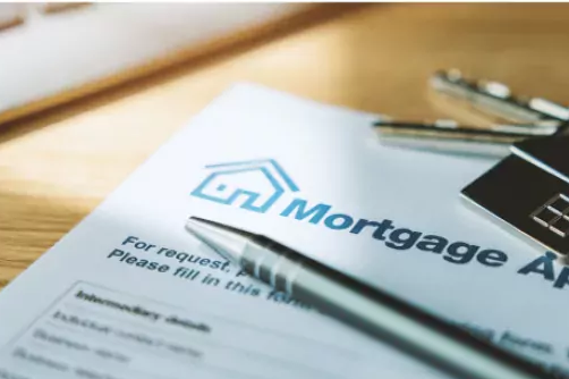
- the silver pen depth estimate: 0.20m
